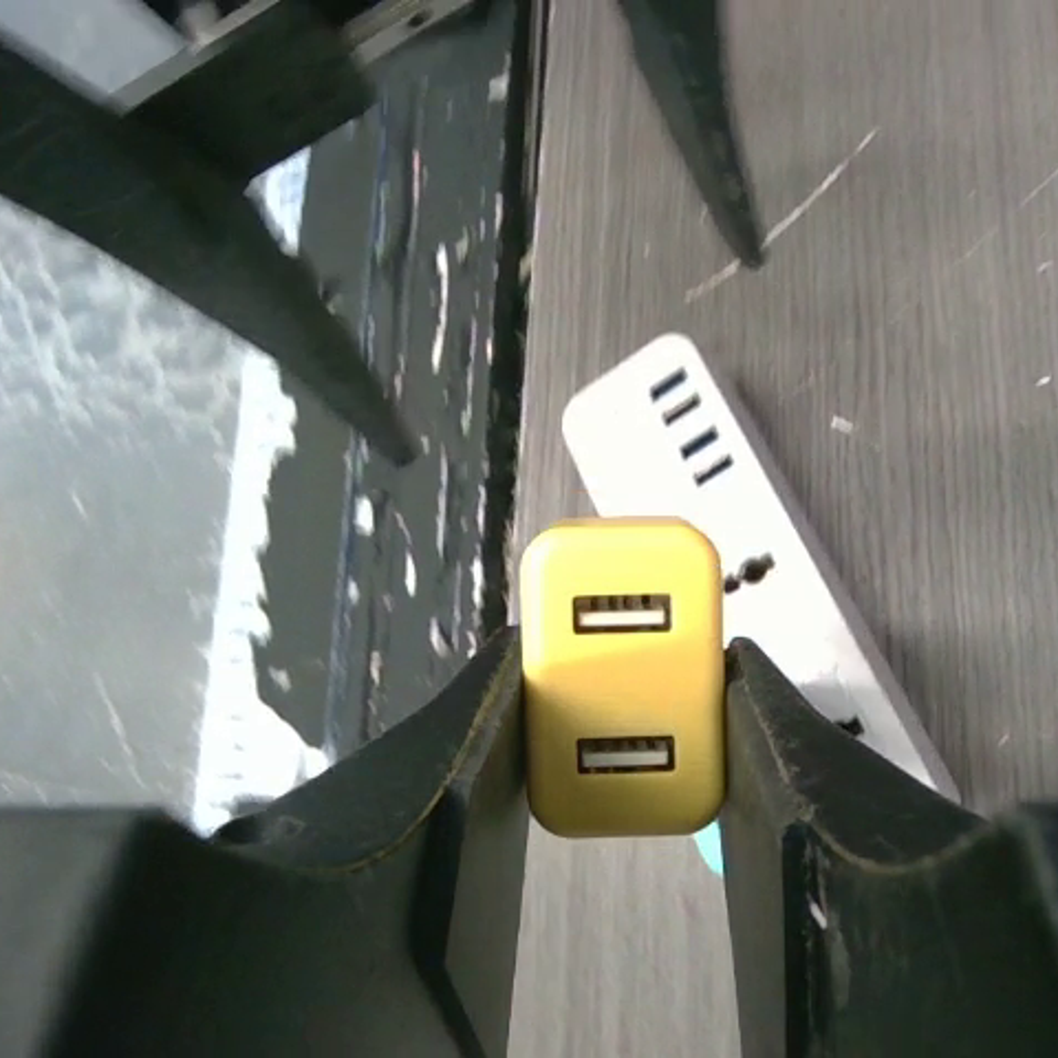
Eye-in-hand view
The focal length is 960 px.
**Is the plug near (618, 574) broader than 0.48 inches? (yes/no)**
Yes.

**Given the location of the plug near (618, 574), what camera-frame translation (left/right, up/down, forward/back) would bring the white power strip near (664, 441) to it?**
0.4 inches to the left; 1.3 inches down; 6.2 inches back.

